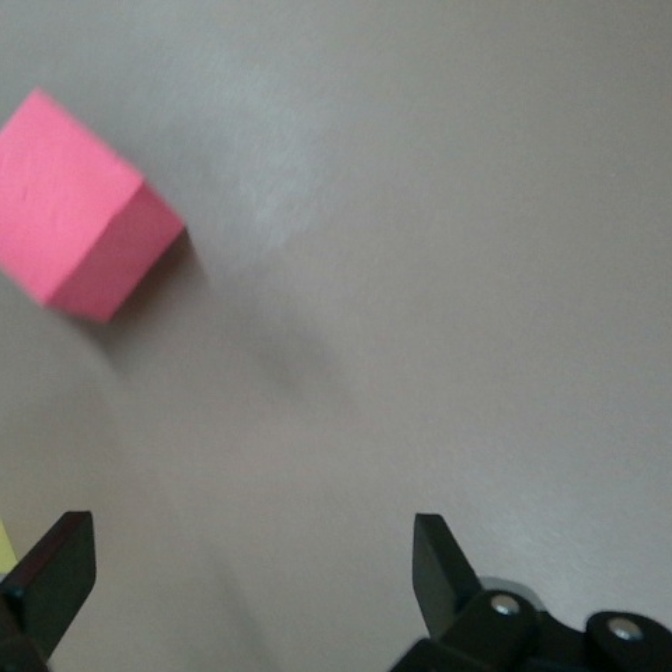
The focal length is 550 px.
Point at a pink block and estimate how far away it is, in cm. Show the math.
Position in the image: (73, 223)
Endpoints: (11, 276), (114, 152)
Apparent size = sqrt((114 - 11)**2 + (276 - 152)**2) = 161 px
Actual size ~ 6.1 cm
Depth = focal length * actual size / apparent size = 550 * 6.1 / 161 = 20.8 cm
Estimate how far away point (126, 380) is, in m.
0.261
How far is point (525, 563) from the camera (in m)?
0.241
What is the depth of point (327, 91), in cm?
26.0
